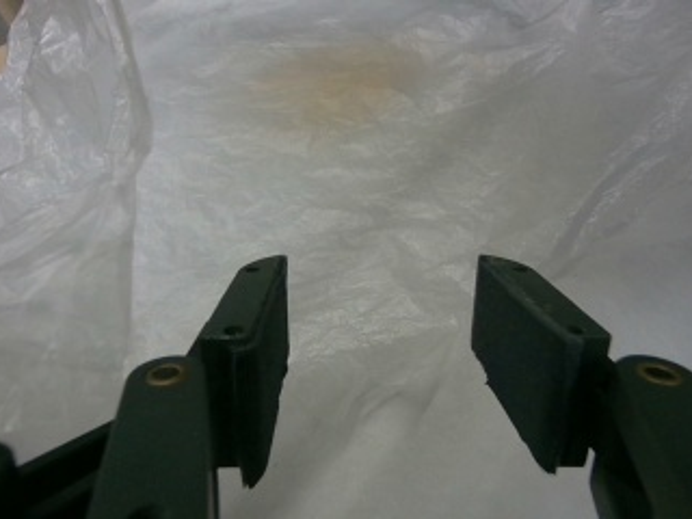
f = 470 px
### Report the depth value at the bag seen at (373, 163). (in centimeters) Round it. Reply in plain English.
From the lens, the bag seen at (373, 163) is about 25 cm away.

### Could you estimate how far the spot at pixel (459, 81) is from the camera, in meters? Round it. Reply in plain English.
Relative to the camera, the spot at pixel (459, 81) sits at a depth of 0.27 m.

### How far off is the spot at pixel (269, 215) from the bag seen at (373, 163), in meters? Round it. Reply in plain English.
The spot at pixel (269, 215) lies at a distance from the bag seen at (373, 163) of about 0.06 m.

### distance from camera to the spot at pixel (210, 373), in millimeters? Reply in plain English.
Relative to the camera, the spot at pixel (210, 373) sits at a depth of 73 mm.

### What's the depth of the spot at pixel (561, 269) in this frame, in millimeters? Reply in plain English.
The spot at pixel (561, 269) is at a depth of 204 mm.

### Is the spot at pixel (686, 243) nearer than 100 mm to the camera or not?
no

